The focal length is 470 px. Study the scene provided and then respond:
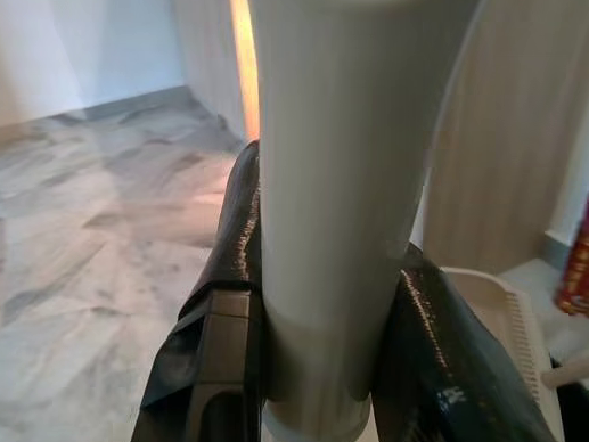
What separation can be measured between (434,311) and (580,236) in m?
1.087

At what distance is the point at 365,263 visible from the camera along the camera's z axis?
0.062 metres

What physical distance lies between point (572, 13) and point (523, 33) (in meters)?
0.112

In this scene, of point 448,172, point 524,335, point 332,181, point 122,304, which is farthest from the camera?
point 122,304

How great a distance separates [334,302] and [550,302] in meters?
1.206

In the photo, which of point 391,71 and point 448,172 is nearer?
point 391,71

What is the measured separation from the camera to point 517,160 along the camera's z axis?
987mm

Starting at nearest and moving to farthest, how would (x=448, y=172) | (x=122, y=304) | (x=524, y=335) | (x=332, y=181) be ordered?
1. (x=332, y=181)
2. (x=524, y=335)
3. (x=448, y=172)
4. (x=122, y=304)

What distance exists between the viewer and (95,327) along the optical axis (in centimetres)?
112.7

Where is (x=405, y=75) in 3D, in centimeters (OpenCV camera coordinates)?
(1.4, -1.9, 6.1)

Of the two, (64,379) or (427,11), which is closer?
(427,11)

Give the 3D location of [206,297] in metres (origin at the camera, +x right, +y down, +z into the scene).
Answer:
(-0.013, 0.011, 0.068)

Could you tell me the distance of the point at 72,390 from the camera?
0.982 m

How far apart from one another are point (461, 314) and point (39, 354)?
121.4 centimetres

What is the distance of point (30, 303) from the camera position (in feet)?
3.974

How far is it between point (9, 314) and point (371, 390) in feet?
4.425

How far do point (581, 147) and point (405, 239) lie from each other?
117.8 cm

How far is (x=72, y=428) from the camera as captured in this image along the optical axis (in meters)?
0.909

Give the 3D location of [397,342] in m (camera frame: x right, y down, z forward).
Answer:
(0.015, 0.018, 0.068)

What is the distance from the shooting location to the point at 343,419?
85 millimetres

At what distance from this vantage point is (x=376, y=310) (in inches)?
2.65

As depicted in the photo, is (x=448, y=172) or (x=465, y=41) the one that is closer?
(x=465, y=41)

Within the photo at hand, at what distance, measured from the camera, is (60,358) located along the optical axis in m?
1.052
